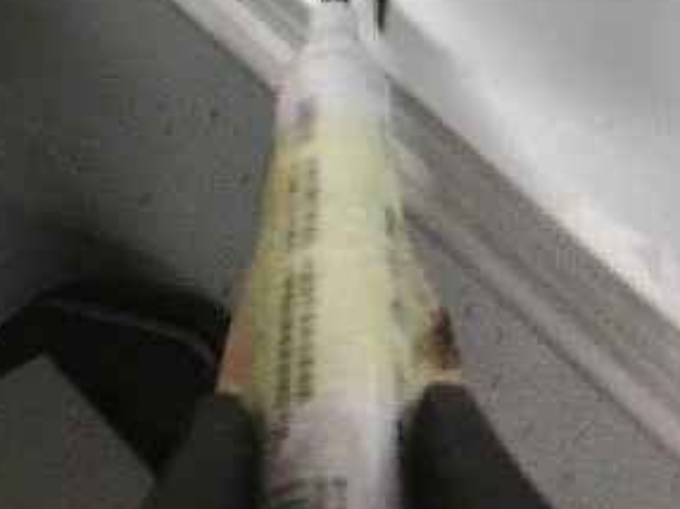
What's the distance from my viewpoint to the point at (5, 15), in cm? 115.6
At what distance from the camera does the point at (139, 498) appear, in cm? 85.2
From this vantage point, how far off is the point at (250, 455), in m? 0.103
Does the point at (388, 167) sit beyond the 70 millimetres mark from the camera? yes
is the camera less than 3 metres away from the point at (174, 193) yes
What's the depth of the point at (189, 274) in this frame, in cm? 110.1
